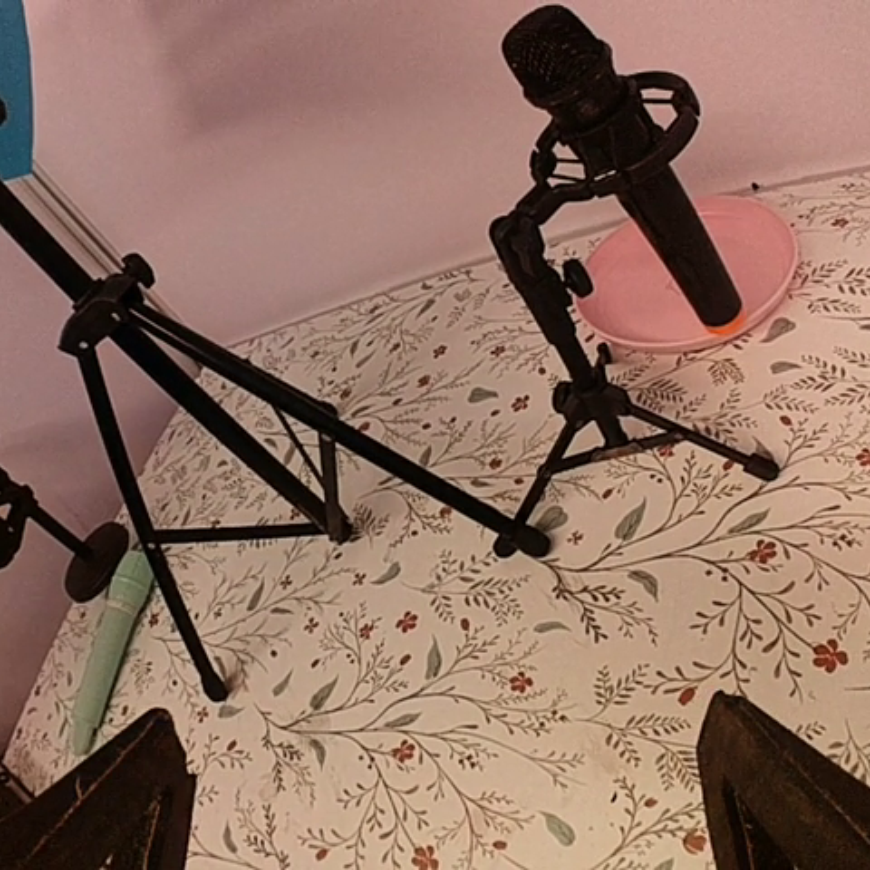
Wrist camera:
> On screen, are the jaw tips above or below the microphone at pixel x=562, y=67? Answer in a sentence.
In the picture, the jaw tips are below the microphone at pixel x=562, y=67.
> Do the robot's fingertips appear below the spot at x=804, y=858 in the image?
No.
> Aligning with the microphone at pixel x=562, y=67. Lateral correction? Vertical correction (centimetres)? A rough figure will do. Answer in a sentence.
The sideways and vertical offset from the gripper's axis to the microphone at pixel x=562, y=67 is 6 cm to the right and 13 cm up.
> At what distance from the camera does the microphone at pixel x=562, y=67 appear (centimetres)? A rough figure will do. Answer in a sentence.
The camera sees the microphone at pixel x=562, y=67 at a depth of 25 cm.
